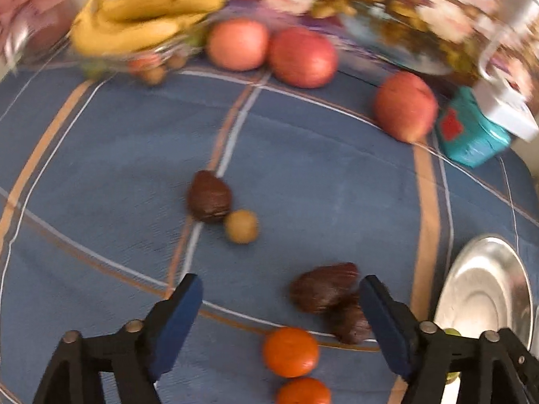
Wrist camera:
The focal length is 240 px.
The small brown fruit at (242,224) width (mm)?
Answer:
24 mm
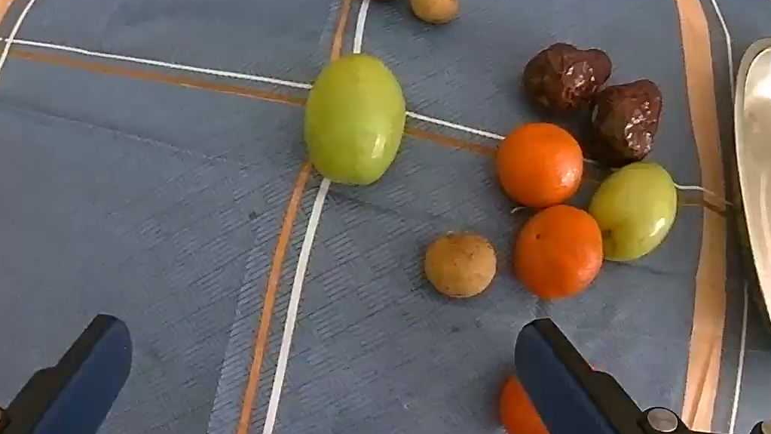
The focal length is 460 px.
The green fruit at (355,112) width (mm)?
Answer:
37 mm
